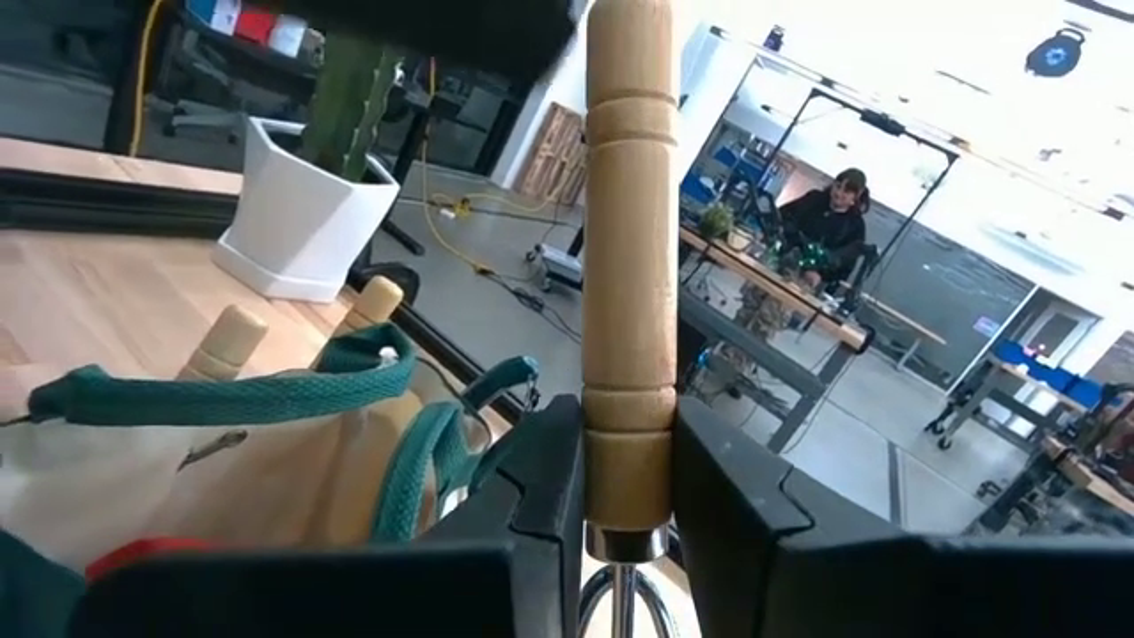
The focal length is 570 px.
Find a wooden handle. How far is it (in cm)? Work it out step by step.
Position in the image: (631, 70)
Edge pixels: (585, 265), (676, 266)
Span in pixels = √((676 - 585)² + (266 - 265)²) = 91 px
Physical span ≈ 1.6 cm
Depth = focal length × physical span / span in pixels = 570 × 1.6 / 91 = 10.0 cm
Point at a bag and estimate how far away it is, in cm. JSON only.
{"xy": [270, 461], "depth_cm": 24.0}
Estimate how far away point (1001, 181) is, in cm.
436.0
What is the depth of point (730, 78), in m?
4.48
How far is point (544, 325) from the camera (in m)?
3.28
